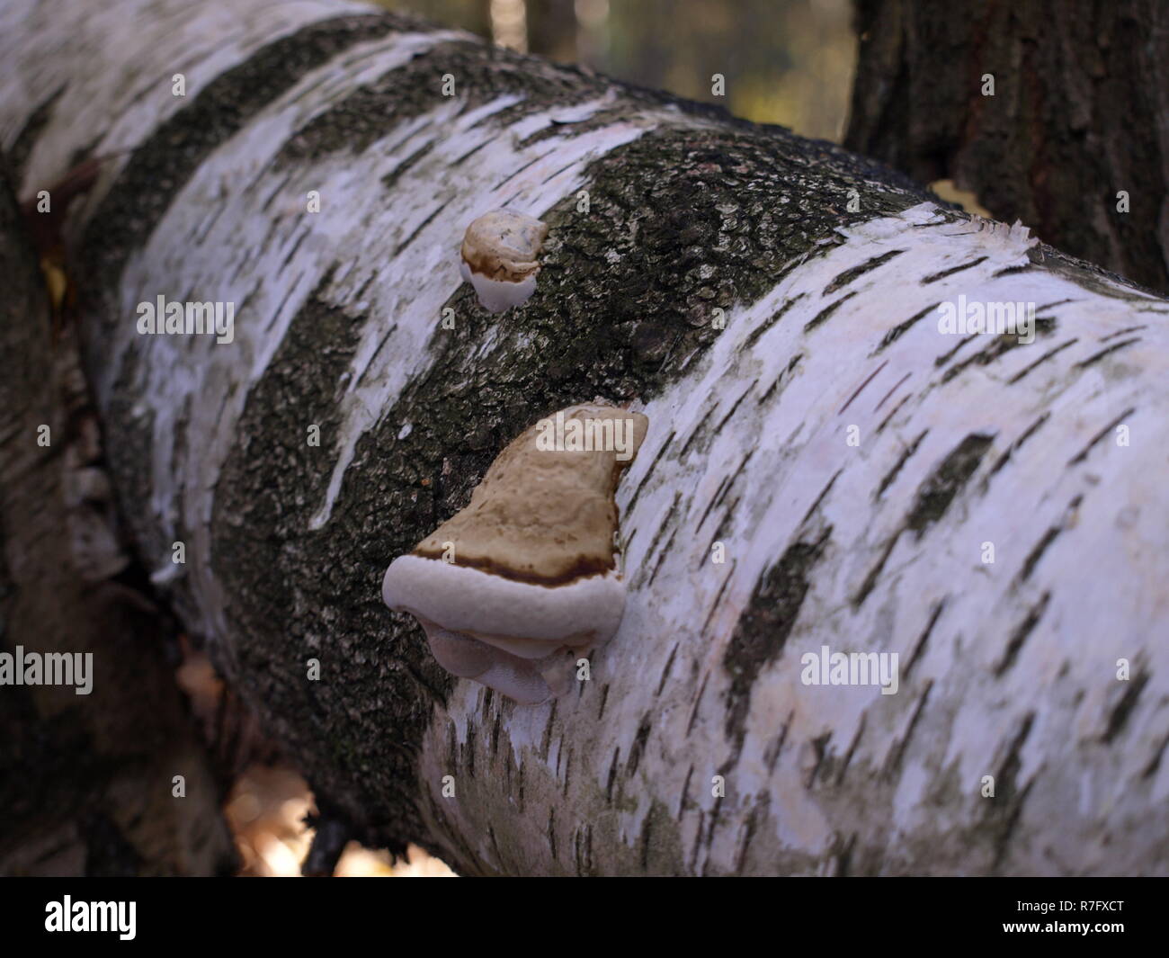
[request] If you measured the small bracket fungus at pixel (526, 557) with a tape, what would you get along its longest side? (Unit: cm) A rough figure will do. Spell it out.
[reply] ten centimetres
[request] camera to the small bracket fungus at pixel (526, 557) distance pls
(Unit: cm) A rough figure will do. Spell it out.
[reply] forty centimetres
